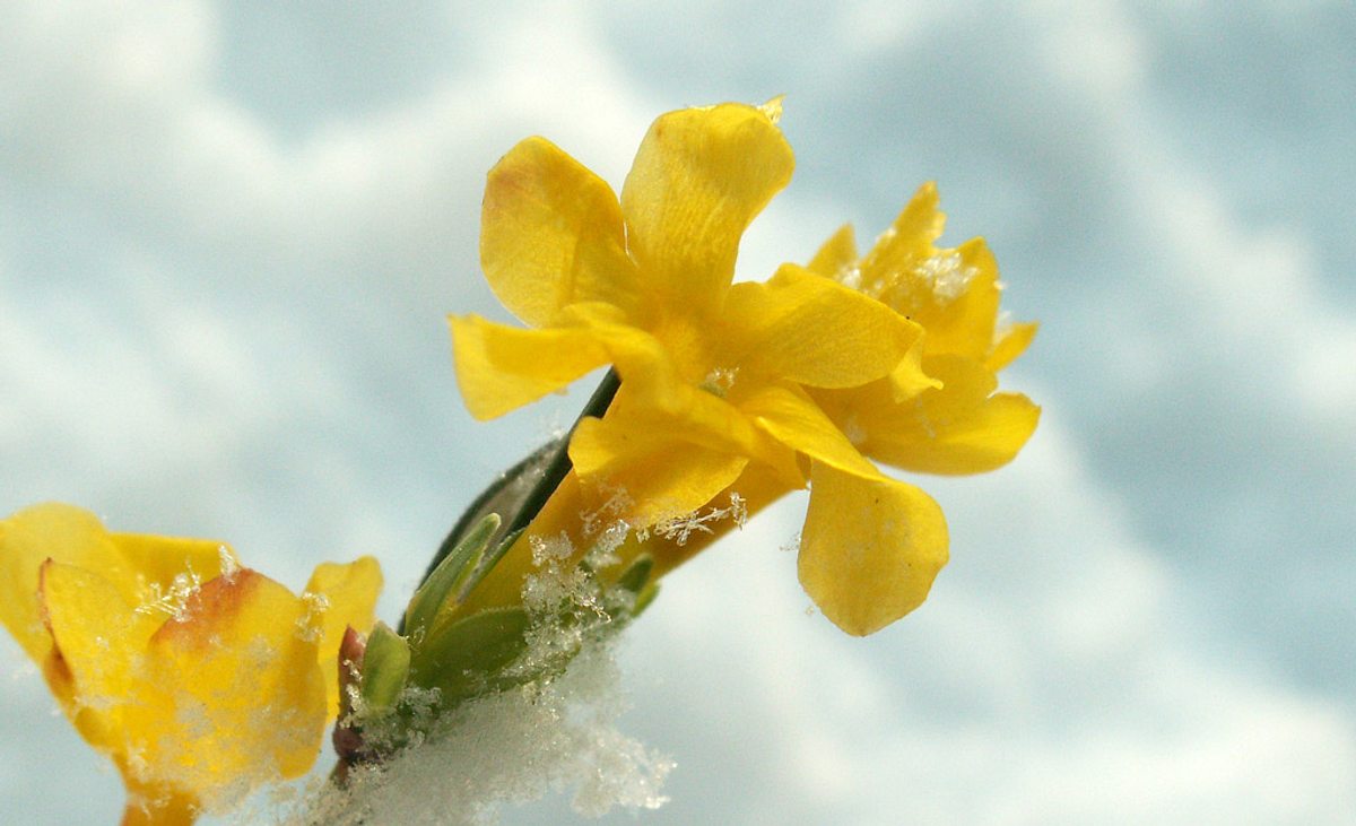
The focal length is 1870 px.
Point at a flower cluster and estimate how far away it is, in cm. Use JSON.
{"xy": [744, 357], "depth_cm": 8.3}
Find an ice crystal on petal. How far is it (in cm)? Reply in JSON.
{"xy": [703, 521], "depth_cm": 8.4}
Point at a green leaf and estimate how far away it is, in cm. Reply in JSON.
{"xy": [450, 576], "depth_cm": 8.0}
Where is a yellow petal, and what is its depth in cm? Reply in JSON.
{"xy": [229, 690], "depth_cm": 7.9}
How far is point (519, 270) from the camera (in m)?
0.080
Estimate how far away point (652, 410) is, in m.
0.077
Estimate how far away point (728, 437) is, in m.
0.077
